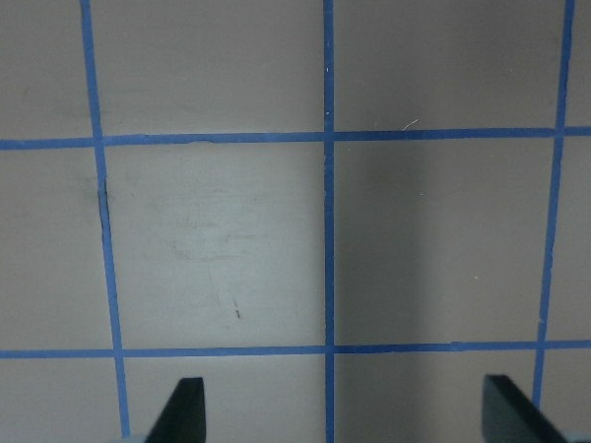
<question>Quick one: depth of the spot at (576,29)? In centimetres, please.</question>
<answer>approximately 45.3 cm</answer>
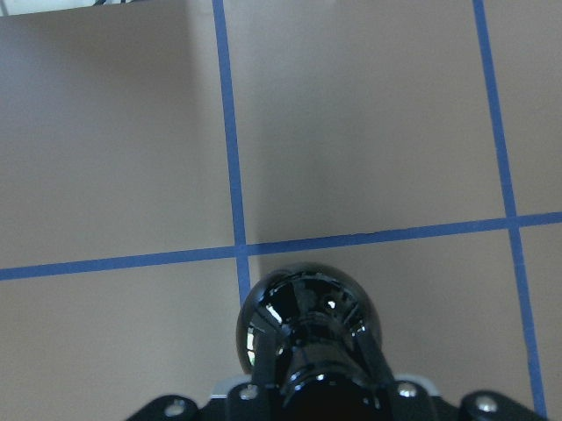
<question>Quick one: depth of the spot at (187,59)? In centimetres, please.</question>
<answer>approximately 37.3 cm</answer>
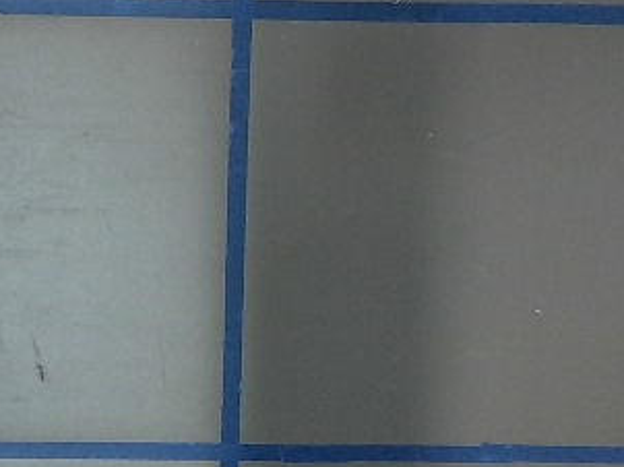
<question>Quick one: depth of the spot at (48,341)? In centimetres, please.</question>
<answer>approximately 50.6 cm</answer>
